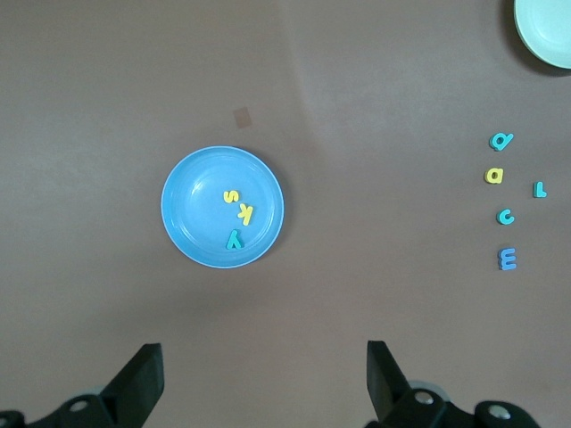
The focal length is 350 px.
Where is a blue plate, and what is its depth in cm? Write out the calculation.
Location: (201, 209)
Opposite edges: (161, 207), (283, 207)
Size in the image = 283 − 161 = 122 px
Real size ≈ 19.6 cm
Depth = focal length × real size ÷ size in the image = 350 × 19.6 ÷ 122 = 56.2 cm
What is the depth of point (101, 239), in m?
0.59
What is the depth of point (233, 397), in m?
0.63
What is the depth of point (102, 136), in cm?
56.5
